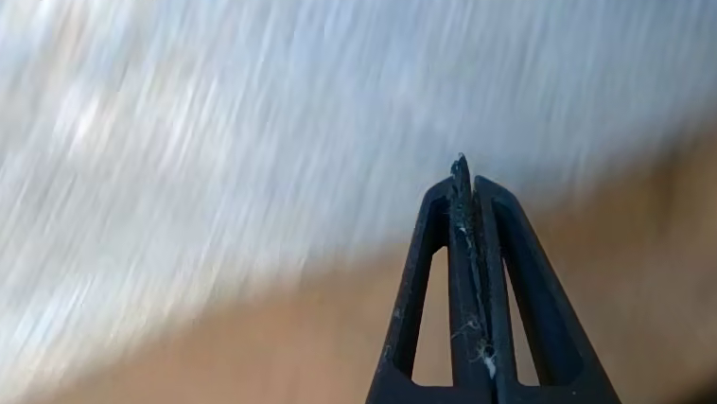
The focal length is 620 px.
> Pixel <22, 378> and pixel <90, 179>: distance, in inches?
About 4.8 in.
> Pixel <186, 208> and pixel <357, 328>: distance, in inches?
About 3.6 in.
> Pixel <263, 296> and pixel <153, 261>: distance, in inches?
About 1.7 in.
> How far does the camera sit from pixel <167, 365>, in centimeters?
About 27.2 cm.
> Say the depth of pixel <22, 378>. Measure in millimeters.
About 270 mm.
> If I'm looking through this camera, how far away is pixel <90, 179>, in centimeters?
About 20.2 cm.
